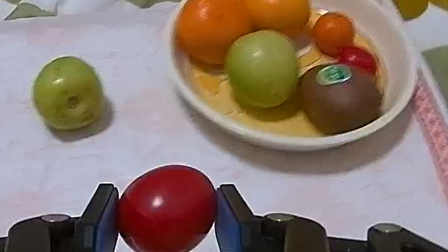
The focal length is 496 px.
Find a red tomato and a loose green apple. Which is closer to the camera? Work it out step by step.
Red tomato: at (165, 210), depth ~ 12.8 cm
Loose green apple: at (68, 93), depth ~ 34.0 cm
Compare the depths: 12.8 < 34.0
Closer: red tomato
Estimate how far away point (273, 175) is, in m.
0.327
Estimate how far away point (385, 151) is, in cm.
33.2
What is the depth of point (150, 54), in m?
0.418
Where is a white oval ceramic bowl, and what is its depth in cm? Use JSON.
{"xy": [401, 94], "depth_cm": 32.6}
